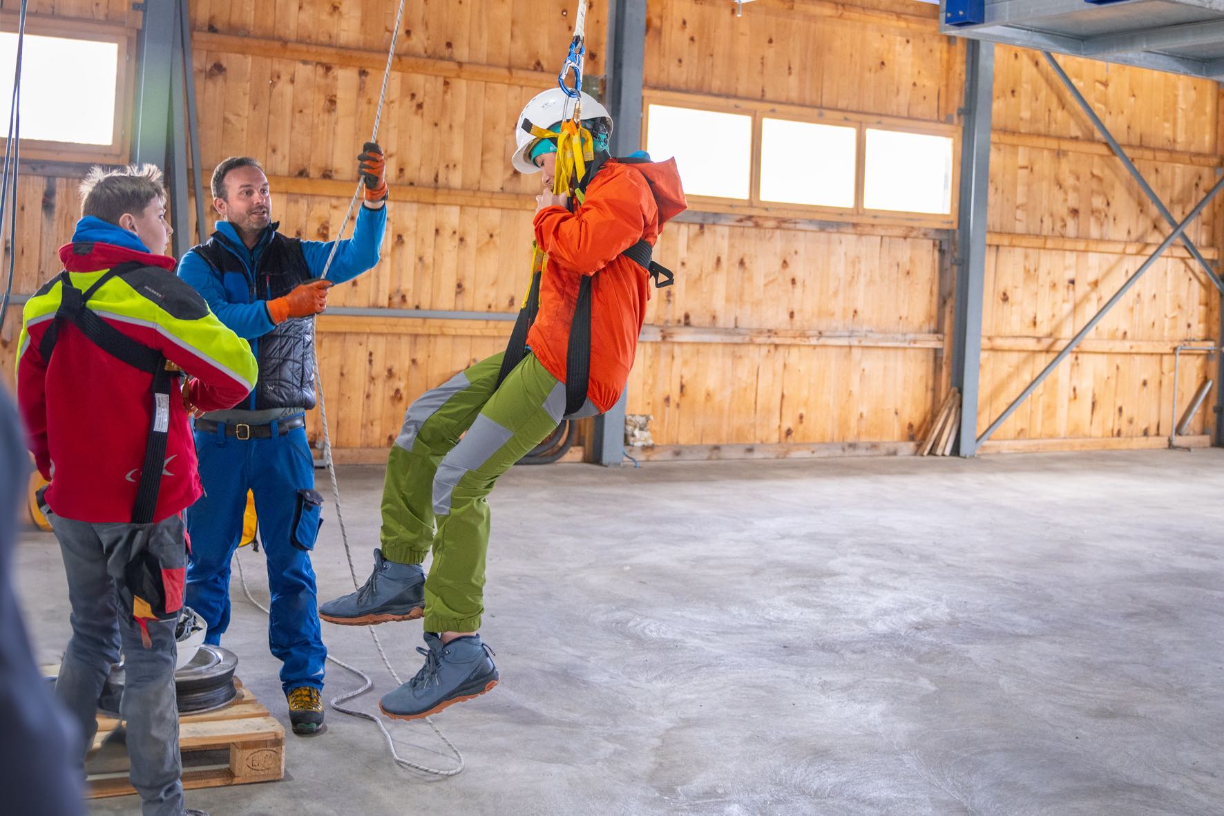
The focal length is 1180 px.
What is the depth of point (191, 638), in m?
4.324
